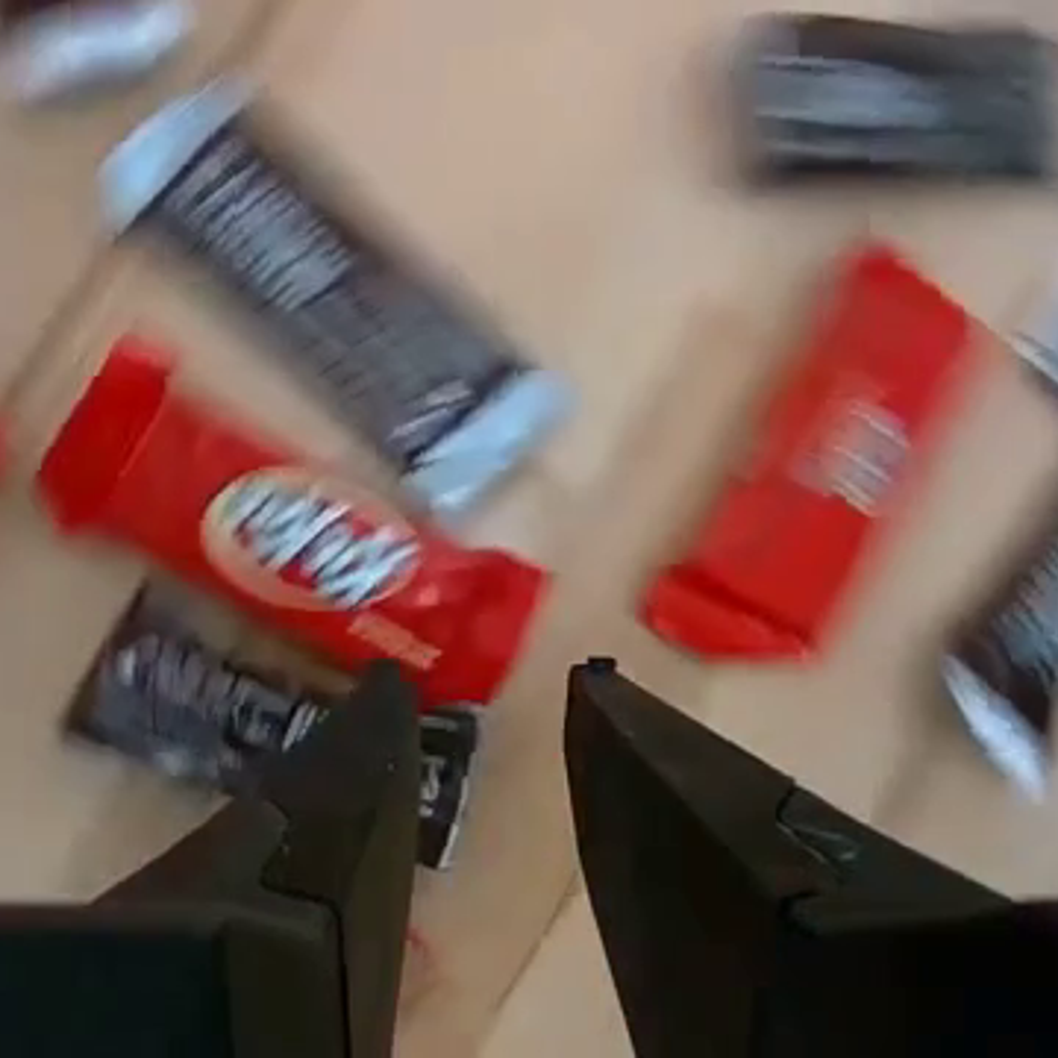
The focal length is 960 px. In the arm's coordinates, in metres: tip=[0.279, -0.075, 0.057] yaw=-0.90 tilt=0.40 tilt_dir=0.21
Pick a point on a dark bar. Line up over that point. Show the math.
Dark bar: at (230, 706)
Going straight down, the gripper lands at: (402, 647)
Gap right in the image ≈ -0.030 m
Gap up in the image ≈ -0.011 m
Image right, in the arm's axes = (cos(yaw), sin(yaw)) = (cos(-0.90), sin(-0.90)) = (0.622, -0.783)
Image up, in the arm's axes = (-sin(yaw), cos(yaw)) = (0.783, 0.622)
Move = gap right × image right + gap up × image up = -0.030 × (0.622, -0.783) + (-0.011) × (0.783, 0.622) = (-0.027, 0.017) m
Target = tip + move = (0.279, -0.075) + (-0.027, 0.017) = (0.252, -0.058) m
Distance to move = √((-0.027)² + 0.017²) = 0.032 m
Lined up to begin with (within 0.02 m)? 0.032 ≥ 0.02, so no
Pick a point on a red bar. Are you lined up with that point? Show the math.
Red bar: at (289, 545)
Going straight down, the gripper lands at: (402, 647)
Gap right in the image ≈ -0.020 m
Gap up in the image ≈ 0.018 m
Image right, in the arm's axes = (cos(yaw), sin(yaw)) = (cos(-0.90), sin(-0.90)) = (0.622, -0.783)
Image up, in the arm's axes = (-sin(yaw), cos(yaw)) = (0.783, 0.622)
Move = gap right × image right + gap up × image up = -0.020 × (0.622, -0.783) + 0.018 × (0.783, 0.622) = (0.002, 0.027) m
Target = tip + move = (0.279, -0.075) + (0.002, 0.027) = (0.281, -0.048) m
Distance to move = √(0.002² + 0.027²) = 0.027 m
Lined up (within 0.02 m)? 0.027 ≥ 0.02, so no
